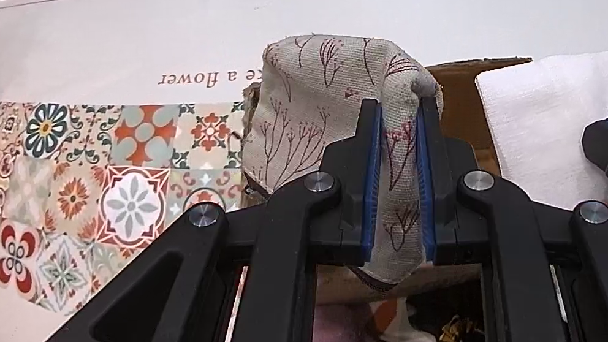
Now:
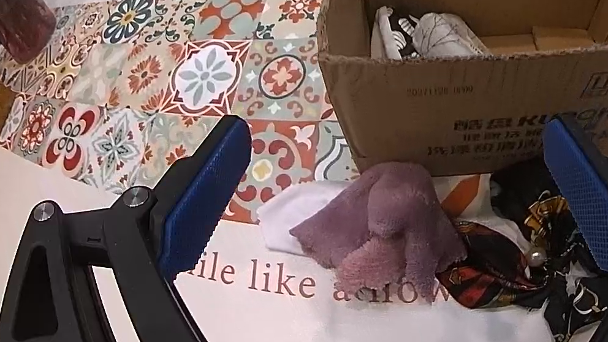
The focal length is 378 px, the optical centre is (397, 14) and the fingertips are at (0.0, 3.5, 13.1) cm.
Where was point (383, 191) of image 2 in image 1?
[318, 333]
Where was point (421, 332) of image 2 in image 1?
out of view
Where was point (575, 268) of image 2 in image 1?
out of view
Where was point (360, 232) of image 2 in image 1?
out of view
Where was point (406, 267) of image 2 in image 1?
out of view
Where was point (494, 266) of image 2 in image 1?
out of view
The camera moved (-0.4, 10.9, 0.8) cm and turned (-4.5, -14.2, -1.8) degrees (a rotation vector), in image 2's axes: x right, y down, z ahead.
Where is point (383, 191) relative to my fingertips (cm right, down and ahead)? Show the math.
Match in image 1: (318, 333)
Lens distortion: too large to triangulate
Depth by eye: about 22.6 cm
Right of the camera: about -0.9 cm
Down from the camera: about 11.5 cm
From the fingertips = (right, down, depth) - fingertips = (-0.9, 11.5, 22.6) - (0.0, 3.5, 13.1) = (-0.9, 8.0, 9.5) cm
Between the fingers? no
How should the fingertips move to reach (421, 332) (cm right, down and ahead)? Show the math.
Match in image 1: out of view, so can't triangulate
Depth by eye: about 19.2 cm
Right of the camera: about 1.7 cm
Down from the camera: about 22.0 cm
From the fingertips = (right, down, depth) - fingertips = (1.7, 22.0, 19.2) - (0.0, 3.5, 13.1) = (1.7, 18.5, 6.1) cm
Between the fingers? no
